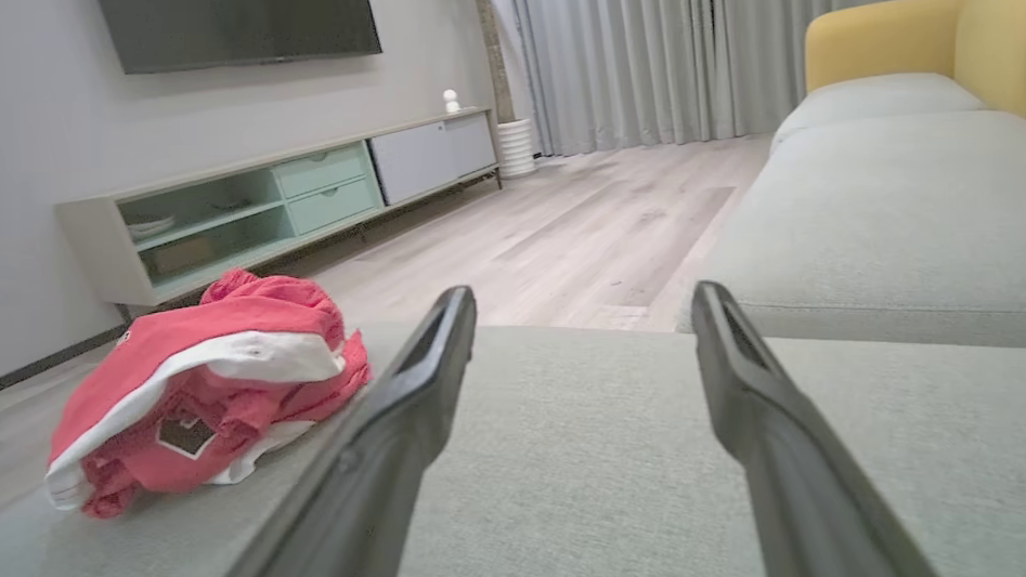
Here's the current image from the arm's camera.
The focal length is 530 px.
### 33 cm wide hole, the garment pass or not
Yes.

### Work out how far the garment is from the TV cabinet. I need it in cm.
191.9

